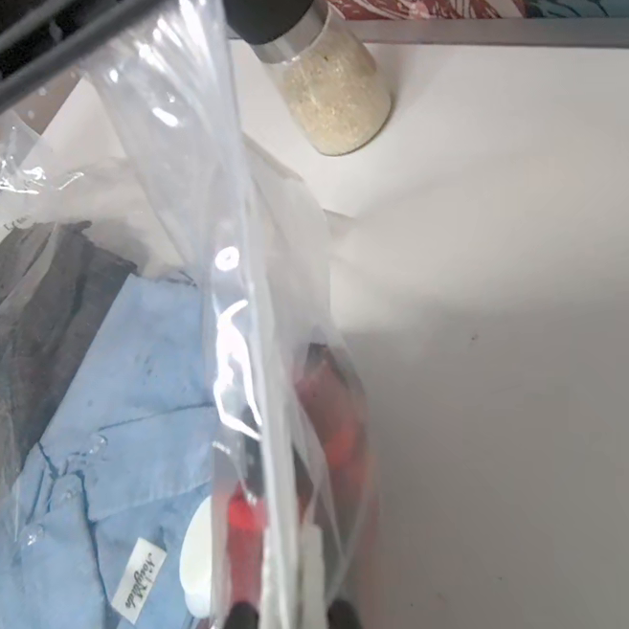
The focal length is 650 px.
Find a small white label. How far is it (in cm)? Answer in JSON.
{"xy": [147, 555], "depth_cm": 29.1}
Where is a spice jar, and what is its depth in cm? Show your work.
Position in the image: (320, 65)
Endpoints: (260, 60), (338, 14)
Span in pixels = √((338 − 260)² + (60 − 14)²) = 91 px
Actual span ≈ 5.2 cm
Distance = focal length × actual span / span in pixels = 650 × 5.2 / 91 = 37.1 cm
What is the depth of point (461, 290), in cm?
32.2
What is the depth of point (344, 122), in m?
0.401
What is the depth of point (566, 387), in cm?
27.3
